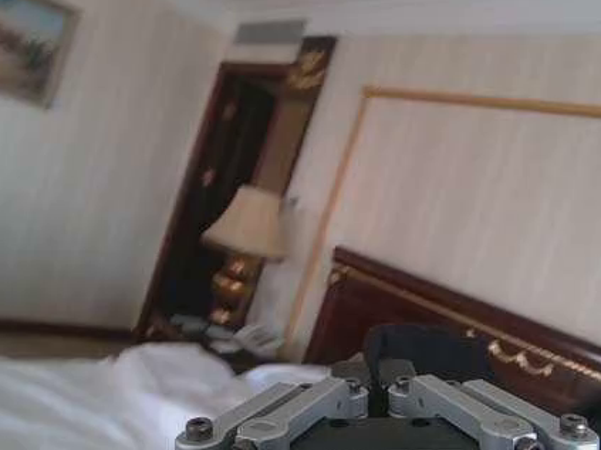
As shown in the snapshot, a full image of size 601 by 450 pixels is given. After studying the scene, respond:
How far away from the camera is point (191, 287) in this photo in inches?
159.13

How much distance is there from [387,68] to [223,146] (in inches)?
60.98

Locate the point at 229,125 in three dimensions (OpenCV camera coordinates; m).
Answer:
(-0.485, -0.687, 3.943)

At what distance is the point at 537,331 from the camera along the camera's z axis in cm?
186.3

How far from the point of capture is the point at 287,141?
10.448 feet

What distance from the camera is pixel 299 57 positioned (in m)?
3.252

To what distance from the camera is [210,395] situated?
1.688 meters

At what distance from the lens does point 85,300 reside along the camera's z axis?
12.492 ft

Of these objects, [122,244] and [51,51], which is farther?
[122,244]

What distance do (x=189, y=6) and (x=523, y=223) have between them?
2.738 metres

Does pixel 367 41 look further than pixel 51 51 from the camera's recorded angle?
No

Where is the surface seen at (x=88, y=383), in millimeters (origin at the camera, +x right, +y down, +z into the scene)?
(-643, 486, 1733)

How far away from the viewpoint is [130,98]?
3688 millimetres

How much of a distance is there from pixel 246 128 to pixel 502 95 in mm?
2029

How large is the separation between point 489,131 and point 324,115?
103.0 centimetres

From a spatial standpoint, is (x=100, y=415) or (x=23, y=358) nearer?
(x=100, y=415)

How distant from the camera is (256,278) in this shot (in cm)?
316.1
